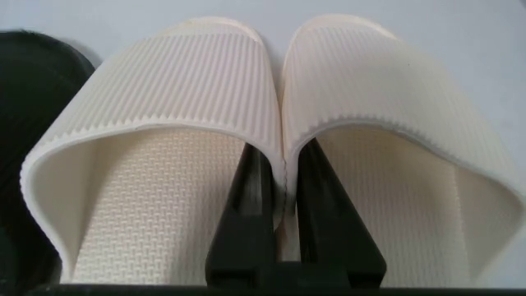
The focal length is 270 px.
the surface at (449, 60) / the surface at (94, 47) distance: 256 mm
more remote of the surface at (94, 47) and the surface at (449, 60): the surface at (449, 60)
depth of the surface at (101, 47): 168 mm
